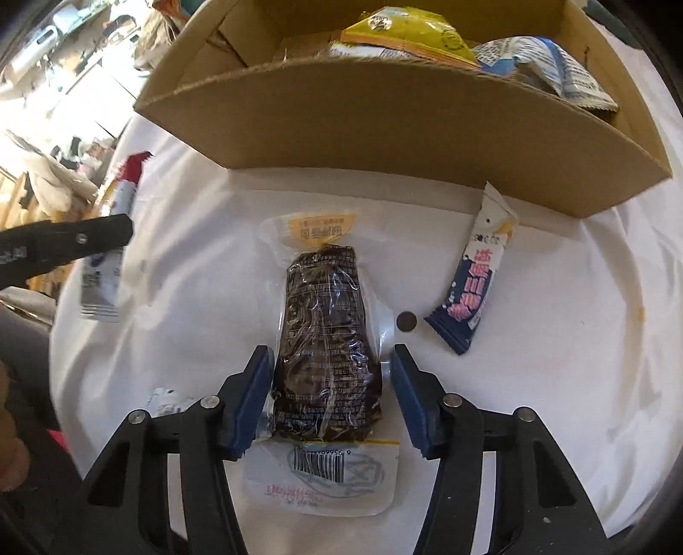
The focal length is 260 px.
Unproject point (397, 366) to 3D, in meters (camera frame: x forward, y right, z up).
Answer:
(0.101, 0.027, -0.033)

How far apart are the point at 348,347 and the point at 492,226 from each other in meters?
0.102

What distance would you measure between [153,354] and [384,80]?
20.8 centimetres

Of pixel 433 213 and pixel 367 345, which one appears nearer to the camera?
pixel 367 345

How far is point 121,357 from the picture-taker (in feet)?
0.524

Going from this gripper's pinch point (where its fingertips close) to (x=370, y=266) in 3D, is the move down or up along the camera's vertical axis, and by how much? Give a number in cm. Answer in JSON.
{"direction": "up", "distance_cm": 4.6}

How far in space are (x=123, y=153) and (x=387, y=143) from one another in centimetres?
36.8

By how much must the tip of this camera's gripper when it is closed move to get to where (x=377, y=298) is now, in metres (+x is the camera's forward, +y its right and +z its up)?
(0.005, 0.023, 0.029)

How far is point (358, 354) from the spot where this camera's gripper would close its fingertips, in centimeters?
2.3

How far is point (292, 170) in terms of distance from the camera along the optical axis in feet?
0.554

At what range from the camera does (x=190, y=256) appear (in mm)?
171

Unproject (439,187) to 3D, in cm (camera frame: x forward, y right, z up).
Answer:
(14.2, 6.6, 5.9)

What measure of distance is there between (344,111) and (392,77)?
0.105 ft

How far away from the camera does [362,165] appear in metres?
0.147

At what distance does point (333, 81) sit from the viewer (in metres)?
0.075

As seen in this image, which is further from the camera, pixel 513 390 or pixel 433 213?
pixel 433 213

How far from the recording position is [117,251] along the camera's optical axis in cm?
10.5

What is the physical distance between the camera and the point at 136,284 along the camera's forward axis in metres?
0.180

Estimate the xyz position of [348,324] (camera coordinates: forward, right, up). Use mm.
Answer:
(116, 8, -18)

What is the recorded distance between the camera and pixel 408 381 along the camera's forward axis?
8.8 centimetres

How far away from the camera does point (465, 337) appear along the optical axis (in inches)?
4.54

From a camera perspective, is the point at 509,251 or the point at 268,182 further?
the point at 268,182

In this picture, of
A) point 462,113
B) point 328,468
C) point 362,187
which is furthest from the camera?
point 362,187

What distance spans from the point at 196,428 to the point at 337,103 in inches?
4.98

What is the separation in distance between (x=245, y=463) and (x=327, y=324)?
0.088 meters

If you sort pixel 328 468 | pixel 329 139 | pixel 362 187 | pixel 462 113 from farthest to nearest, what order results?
pixel 362 187, pixel 329 139, pixel 328 468, pixel 462 113

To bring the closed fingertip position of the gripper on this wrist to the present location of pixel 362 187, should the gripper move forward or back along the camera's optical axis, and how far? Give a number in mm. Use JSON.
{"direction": "forward", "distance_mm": 25}
